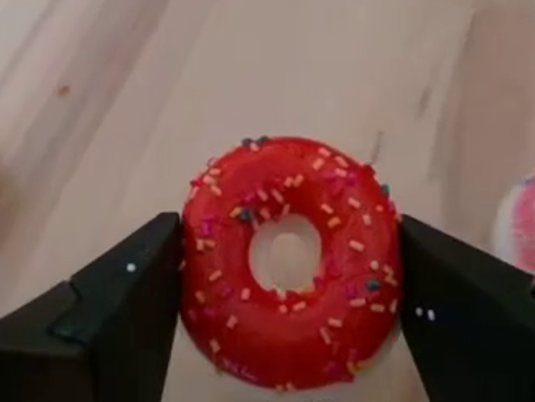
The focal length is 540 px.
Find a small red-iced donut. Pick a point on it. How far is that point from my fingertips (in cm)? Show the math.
Where the fingertips would meet: pixel (287, 244), depth ≈ 11.0 cm
Small red-iced donut: pixel (290, 340), depth ≈ 8.3 cm
Forward = object depth − fingertip depth = 8.3 − 11.0 = -2.7 cm
Right of the fingertips ≈ -0.2 cm
Down from the fingertips ≈ 1.0 cm
Total distance = √(forward² + right² + down²) = √((-2.7)² + (-0.2)² + 1.0²) = 2.9 cm
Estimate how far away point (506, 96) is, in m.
0.158
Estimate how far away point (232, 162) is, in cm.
9.7
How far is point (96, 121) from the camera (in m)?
0.182
